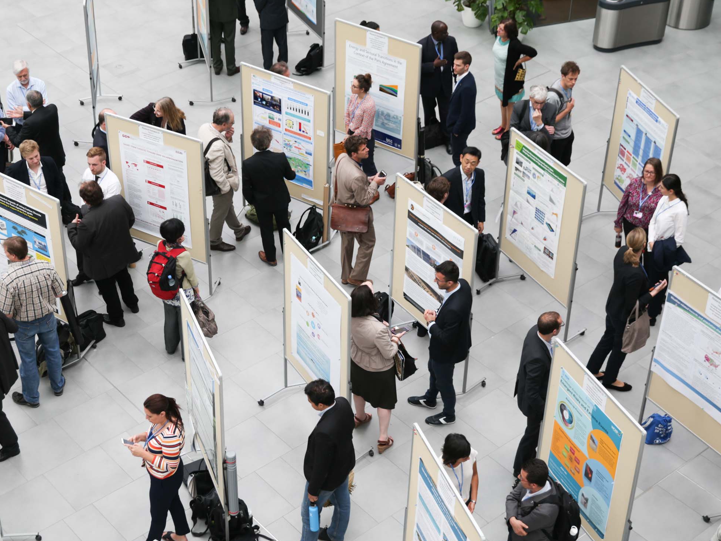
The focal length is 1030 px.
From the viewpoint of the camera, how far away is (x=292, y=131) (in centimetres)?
1104

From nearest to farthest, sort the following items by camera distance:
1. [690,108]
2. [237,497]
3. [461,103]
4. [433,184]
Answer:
1. [237,497]
2. [433,184]
3. [461,103]
4. [690,108]

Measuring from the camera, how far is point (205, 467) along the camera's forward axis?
8.38 meters

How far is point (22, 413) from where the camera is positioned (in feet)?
30.4

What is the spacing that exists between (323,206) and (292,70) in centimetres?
385

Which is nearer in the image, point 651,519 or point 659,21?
point 651,519

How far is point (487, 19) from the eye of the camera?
50.8 ft

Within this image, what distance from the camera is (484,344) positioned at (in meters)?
10.1

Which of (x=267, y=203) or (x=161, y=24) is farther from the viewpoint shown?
(x=161, y=24)

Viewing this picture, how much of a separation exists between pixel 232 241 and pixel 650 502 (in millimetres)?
5297

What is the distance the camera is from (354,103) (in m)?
11.5

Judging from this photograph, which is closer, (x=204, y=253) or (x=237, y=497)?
(x=237, y=497)

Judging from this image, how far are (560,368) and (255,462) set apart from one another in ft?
9.28

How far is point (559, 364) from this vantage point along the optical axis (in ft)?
24.5

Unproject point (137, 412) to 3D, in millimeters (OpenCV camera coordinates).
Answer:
(-2013, 1286, 9243)

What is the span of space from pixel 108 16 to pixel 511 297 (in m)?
8.40

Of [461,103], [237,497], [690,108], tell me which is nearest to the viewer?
[237,497]

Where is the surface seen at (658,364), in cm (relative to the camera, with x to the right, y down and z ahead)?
(244, 77, 869)

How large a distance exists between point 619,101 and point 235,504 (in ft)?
19.5

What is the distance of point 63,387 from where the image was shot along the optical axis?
949 centimetres

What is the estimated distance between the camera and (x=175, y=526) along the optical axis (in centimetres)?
797

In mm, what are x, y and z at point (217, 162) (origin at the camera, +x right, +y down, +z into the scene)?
(-1454, -1105, 10448)

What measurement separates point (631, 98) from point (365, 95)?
279 centimetres
